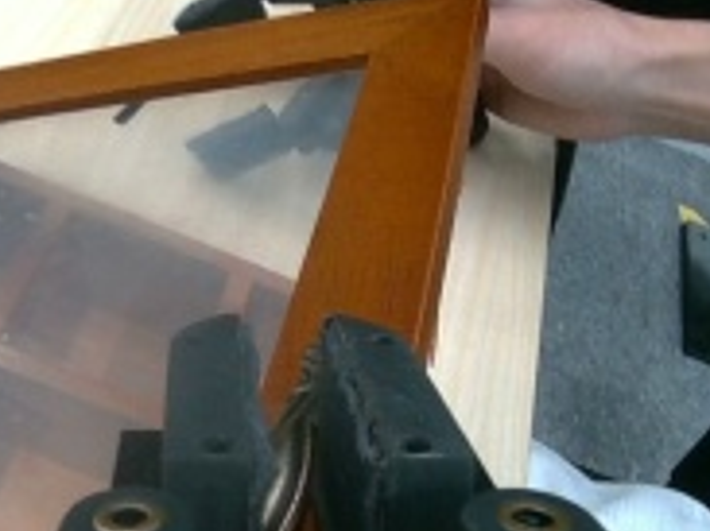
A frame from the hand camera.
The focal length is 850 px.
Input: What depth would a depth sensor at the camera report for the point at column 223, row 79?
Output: 23.9 cm
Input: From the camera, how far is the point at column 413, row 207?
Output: 17.4 cm
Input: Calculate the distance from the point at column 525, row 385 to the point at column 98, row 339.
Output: 22.6 cm
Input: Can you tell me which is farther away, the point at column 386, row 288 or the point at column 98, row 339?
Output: the point at column 98, row 339
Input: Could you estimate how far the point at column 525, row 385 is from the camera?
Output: 37.2 cm
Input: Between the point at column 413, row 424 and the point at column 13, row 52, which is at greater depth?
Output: the point at column 13, row 52
